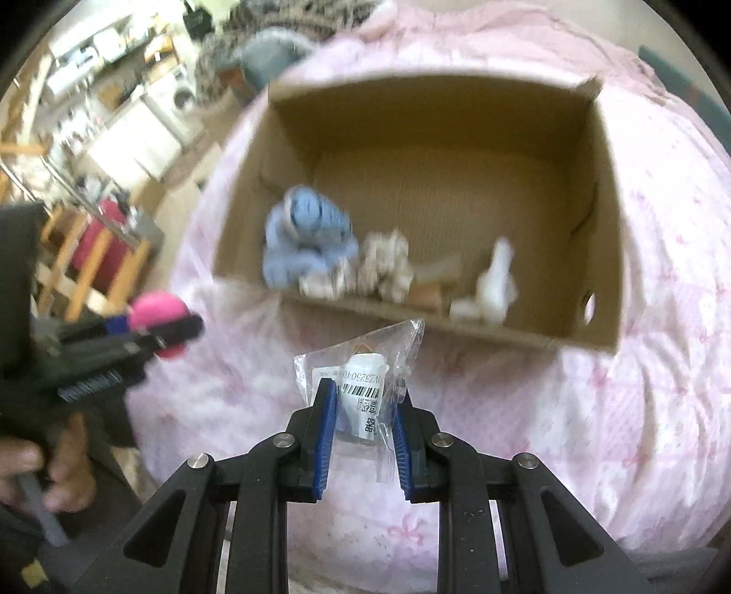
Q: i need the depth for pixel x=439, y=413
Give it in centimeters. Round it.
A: Its depth is about 20 centimeters.
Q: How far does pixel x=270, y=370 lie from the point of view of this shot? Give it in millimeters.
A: Depth: 259 millimeters.
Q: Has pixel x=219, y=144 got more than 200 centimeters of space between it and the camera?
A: No.
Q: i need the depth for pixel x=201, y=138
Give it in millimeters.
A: It's 1933 millimeters away.
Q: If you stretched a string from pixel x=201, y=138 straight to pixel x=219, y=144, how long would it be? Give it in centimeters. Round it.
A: Around 184 centimeters, point to point.
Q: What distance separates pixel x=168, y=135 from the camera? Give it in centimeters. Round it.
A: Close to 174 centimeters.
